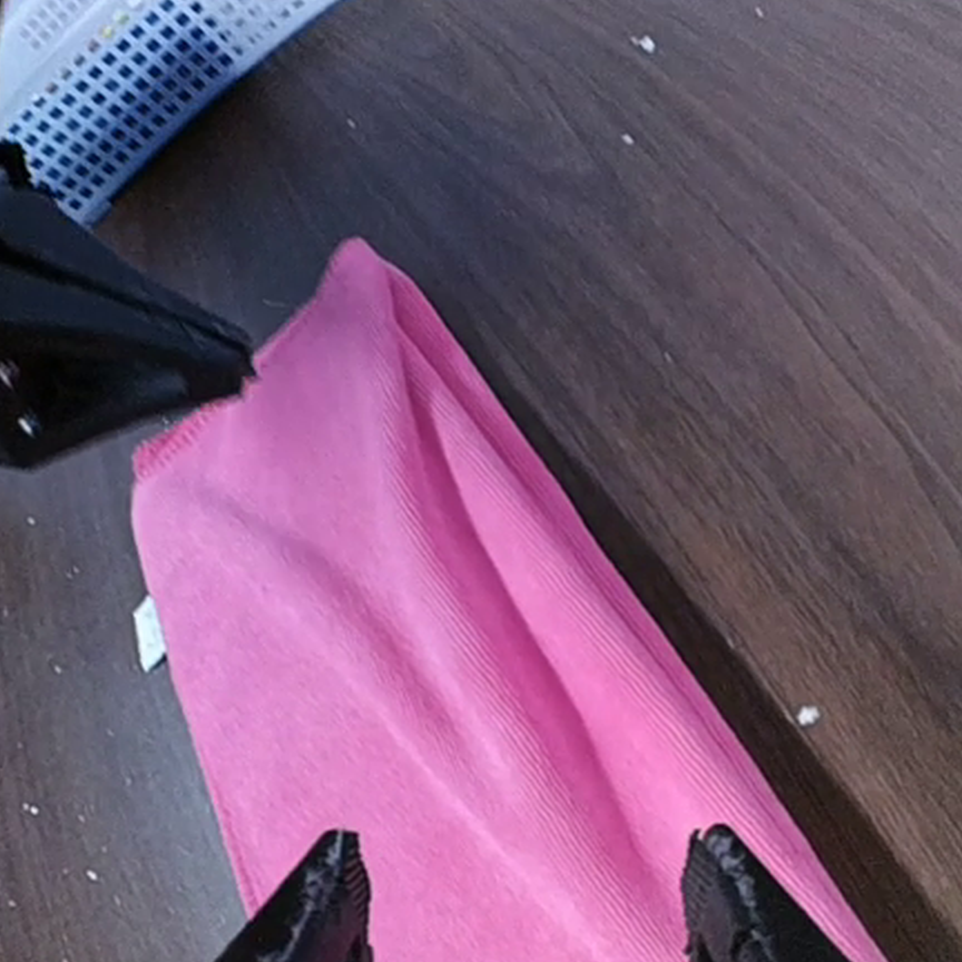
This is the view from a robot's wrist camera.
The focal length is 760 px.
> I need the approach-axis distance from the fingertips to the pink towel at x=417, y=664. Answer in cm.
9.7 centimeters
> How far across, left or right, is the pink towel at x=417, y=664 from the jaws, in cm?
Left by 2.8 centimeters
